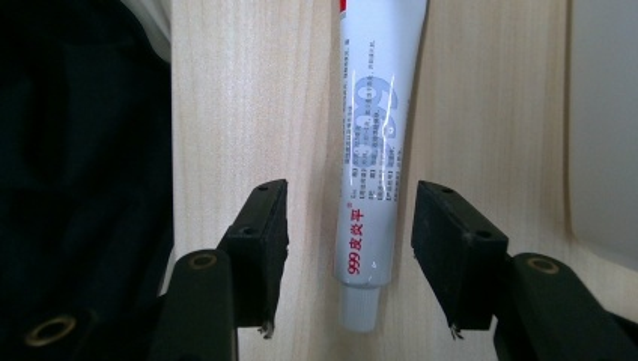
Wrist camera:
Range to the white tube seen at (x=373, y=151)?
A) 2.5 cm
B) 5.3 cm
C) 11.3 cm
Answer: C
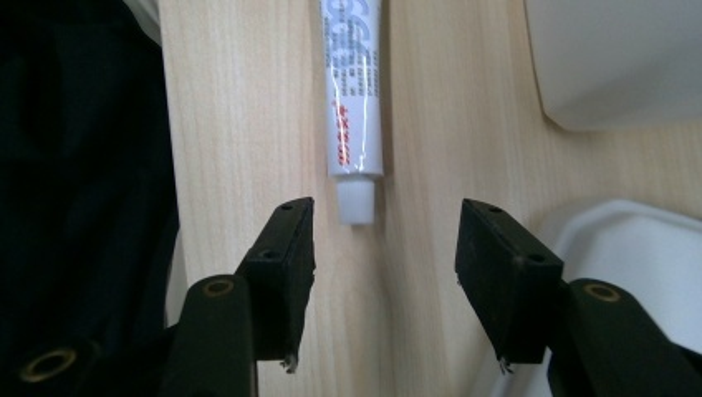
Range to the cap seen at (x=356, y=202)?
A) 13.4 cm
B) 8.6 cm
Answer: A
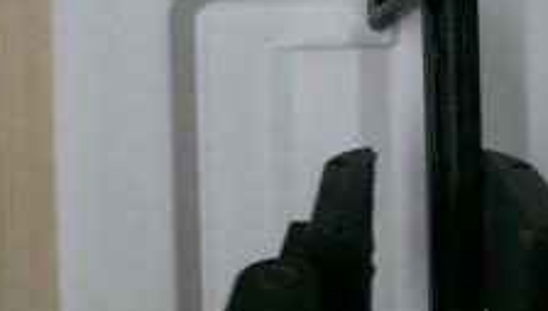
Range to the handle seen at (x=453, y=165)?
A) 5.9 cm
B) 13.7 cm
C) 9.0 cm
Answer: C
